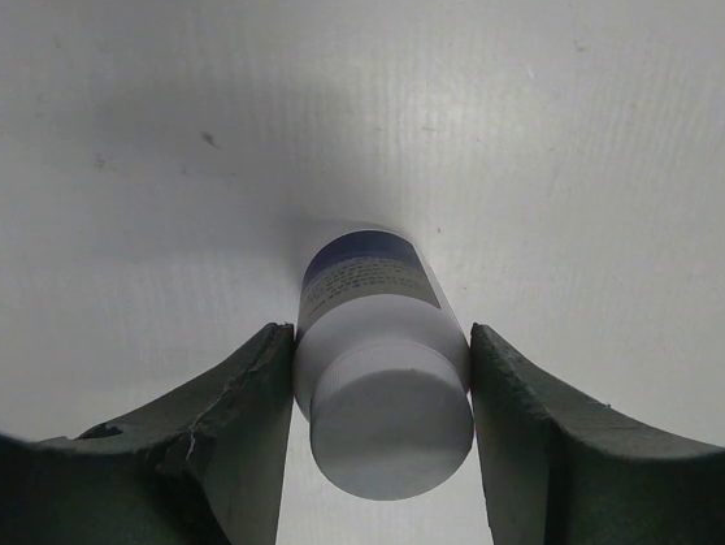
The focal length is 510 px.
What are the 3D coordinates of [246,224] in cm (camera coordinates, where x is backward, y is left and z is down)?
(-18.3, 4.1, -1.7)

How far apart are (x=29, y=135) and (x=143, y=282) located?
58mm

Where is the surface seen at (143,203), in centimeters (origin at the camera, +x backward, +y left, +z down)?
(-17.4, 7.4, -2.3)

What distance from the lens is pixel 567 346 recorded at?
0.754 feet

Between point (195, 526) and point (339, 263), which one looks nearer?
point (195, 526)

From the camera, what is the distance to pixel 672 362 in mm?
246

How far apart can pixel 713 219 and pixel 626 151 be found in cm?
6.0

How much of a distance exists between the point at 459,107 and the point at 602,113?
0.06 m

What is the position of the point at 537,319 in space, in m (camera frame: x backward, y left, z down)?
(-0.221, -0.077, 0.021)

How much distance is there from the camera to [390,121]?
17.8 centimetres

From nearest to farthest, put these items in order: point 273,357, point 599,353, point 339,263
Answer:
1. point 273,357
2. point 339,263
3. point 599,353

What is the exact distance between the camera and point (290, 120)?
0.17m

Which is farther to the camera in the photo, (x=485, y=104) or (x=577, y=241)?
(x=577, y=241)

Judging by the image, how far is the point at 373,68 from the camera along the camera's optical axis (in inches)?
6.70

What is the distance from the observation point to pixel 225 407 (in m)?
0.09

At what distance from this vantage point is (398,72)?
0.17 m

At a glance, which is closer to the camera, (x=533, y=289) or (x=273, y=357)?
(x=273, y=357)

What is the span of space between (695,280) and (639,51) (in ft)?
0.36

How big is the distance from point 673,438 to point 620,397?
20.5 cm

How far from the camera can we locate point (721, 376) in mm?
257

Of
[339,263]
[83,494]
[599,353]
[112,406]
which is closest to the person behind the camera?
[83,494]

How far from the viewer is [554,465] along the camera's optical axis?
0.07m

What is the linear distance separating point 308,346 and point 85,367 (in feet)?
0.37
